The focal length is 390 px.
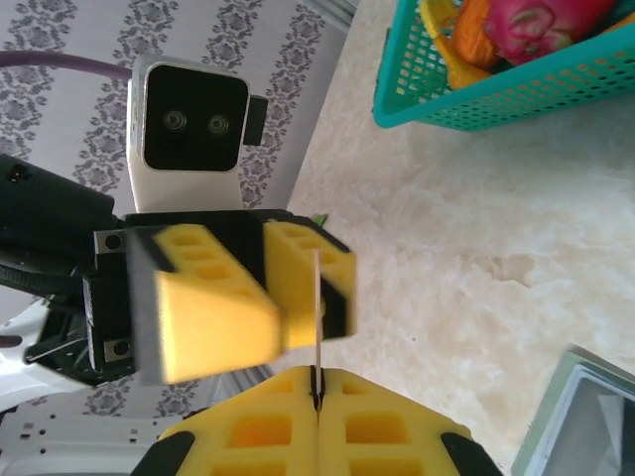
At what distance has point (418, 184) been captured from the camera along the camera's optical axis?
0.48m

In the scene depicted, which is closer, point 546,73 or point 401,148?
point 546,73

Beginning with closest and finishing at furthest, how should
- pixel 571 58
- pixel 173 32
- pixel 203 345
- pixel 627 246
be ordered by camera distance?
pixel 203 345, pixel 571 58, pixel 627 246, pixel 173 32

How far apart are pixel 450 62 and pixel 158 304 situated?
388mm

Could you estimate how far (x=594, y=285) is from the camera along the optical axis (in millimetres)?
282

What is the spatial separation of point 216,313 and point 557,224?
30.9 cm

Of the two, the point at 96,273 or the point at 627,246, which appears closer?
the point at 96,273

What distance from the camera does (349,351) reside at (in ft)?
1.63

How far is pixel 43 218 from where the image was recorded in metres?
0.20

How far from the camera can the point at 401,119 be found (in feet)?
1.19

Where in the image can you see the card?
[317,297]

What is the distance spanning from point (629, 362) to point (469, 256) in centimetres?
15.5

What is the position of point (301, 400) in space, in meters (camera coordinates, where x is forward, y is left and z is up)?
(0.074, 0.003, -0.030)

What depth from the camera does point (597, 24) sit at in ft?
0.98

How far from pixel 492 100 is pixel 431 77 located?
116 mm

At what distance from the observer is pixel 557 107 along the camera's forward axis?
1.100ft

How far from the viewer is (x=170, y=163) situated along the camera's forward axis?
6.32 inches

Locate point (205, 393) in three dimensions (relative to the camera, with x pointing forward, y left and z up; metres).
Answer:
(0.842, 0.242, -0.327)
